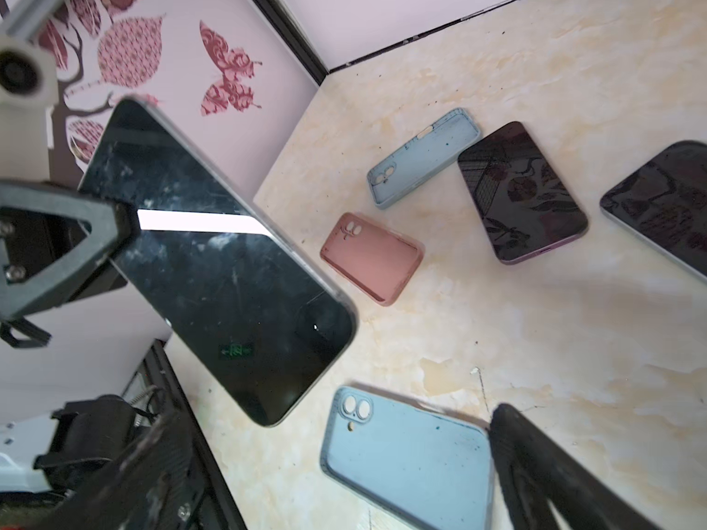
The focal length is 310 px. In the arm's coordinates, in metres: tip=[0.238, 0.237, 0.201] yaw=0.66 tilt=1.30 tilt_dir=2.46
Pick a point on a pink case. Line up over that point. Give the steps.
Pink case: at (365, 251)
Where the gripper would land: (516, 490)
Error right in the image ~ -0.091 m
Error up in the image ~ 0.237 m
Image right, in the arm's axes = (cos(yaw), sin(yaw)) = (cos(0.66), sin(0.66)) = (0.790, 0.613)
Image up, in the arm's axes = (-sin(yaw), cos(yaw)) = (-0.613, 0.790)
Move = error right * image right + error up * image up = -0.091 * (0.790, 0.613) + 0.237 * (-0.613, 0.790) = (-0.217, 0.131) m
New position = tip + move = (0.238, 0.237) + (-0.217, 0.131) = (0.021, 0.368) m
Distance to move = sqrt((-0.217)**2 + 0.131**2) = 0.253 m
Lined up before moving (within 0.02 m)? 0.253 >= 0.02, so no
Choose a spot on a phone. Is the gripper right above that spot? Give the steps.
Phone: at (532, 215)
Where the gripper would land: (516, 490)
Error right in the image ~ 0.085 m
Error up in the image ~ 0.176 m
Image right, in the arm's axes = (cos(yaw), sin(yaw)) = (cos(0.66), sin(0.66)) = (0.790, 0.613)
Image up, in the arm's axes = (-sin(yaw), cos(yaw)) = (-0.613, 0.790)
Move = error right * image right + error up * image up = 0.085 * (0.790, 0.613) + 0.176 * (-0.613, 0.790) = (-0.041, 0.191) m
New position = tip + move = (0.238, 0.237) + (-0.041, 0.191) = (0.197, 0.428) m
Distance to move = sqrt((-0.041)**2 + 0.191**2) = 0.195 m
Lined up (within 0.02 m)? 0.195 >= 0.02, so no
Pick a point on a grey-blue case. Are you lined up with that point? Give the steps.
Grey-blue case: at (432, 149)
Where the gripper would land: (516, 490)
Error right in the image ~ 0.027 m (as if seen from straight overhead; perspective puts the point's pixel left of the landing spot)
Error up in the image ~ 0.332 m
Image right, in the arm's axes = (cos(yaw), sin(yaw)) = (cos(0.66), sin(0.66)) = (0.790, 0.613)
Image up, in the arm's axes = (-sin(yaw), cos(yaw)) = (-0.613, 0.790)
Move = error right * image right + error up * image up = 0.027 * (0.790, 0.613) + 0.332 * (-0.613, 0.790) = (-0.182, 0.279) m
New position = tip + move = (0.238, 0.237) + (-0.182, 0.279) = (0.056, 0.516) m
Distance to move = sqrt((-0.182)**2 + 0.279**2) = 0.333 m
Lined up (within 0.02 m)? 0.333 >= 0.02, so no
